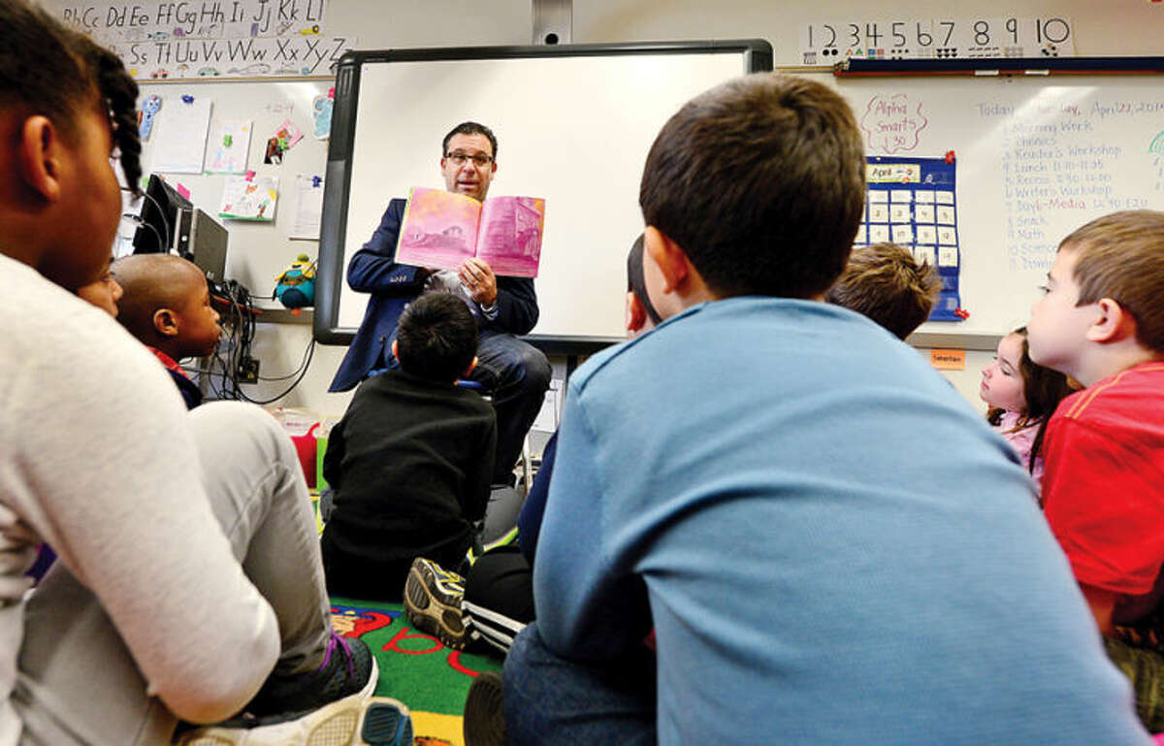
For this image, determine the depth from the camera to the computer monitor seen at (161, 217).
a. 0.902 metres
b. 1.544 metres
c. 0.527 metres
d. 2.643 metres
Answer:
d. 2.643 metres
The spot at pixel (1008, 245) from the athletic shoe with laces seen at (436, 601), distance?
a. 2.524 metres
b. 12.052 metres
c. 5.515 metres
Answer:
a. 2.524 metres
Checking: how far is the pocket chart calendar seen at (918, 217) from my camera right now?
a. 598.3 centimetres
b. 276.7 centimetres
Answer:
b. 276.7 centimetres
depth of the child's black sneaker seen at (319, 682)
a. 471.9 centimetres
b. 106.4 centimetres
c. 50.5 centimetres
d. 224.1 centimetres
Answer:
b. 106.4 centimetres
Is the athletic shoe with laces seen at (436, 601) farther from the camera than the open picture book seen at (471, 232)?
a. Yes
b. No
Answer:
b. No
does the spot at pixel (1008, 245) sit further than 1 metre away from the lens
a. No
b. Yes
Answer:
b. Yes
